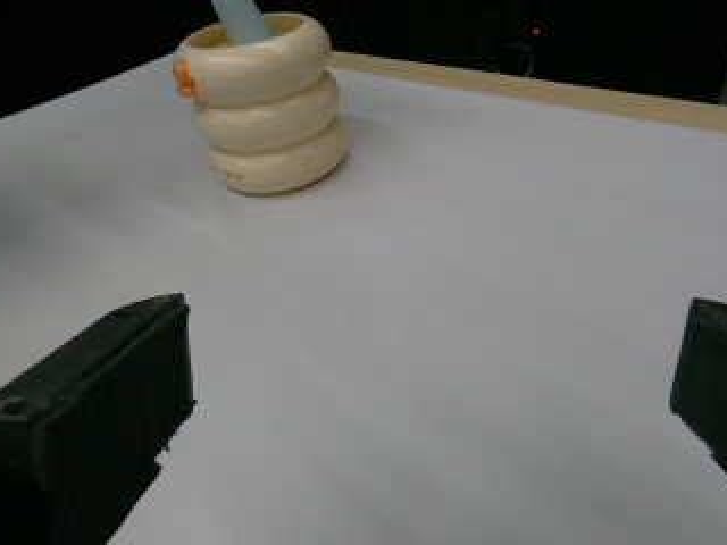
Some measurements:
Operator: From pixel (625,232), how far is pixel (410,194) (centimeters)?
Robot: Roughly 13.4 cm in a straight line.
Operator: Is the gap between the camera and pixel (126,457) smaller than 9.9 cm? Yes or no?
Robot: yes
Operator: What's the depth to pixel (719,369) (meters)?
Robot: Looks like 0.075 m.
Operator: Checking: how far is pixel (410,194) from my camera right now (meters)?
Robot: The depth is 0.332 m.
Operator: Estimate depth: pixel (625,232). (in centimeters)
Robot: 26.8 cm or so.
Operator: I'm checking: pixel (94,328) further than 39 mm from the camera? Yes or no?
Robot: yes
